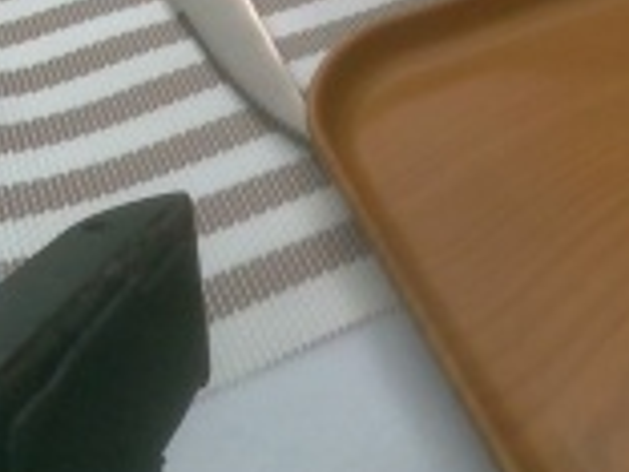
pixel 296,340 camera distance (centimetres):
18
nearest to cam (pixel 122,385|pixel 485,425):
pixel 122,385
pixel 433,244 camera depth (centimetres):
19
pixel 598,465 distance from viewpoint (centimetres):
15
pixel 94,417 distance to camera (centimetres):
8
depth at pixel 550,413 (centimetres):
16
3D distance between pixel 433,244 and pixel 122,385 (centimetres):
11
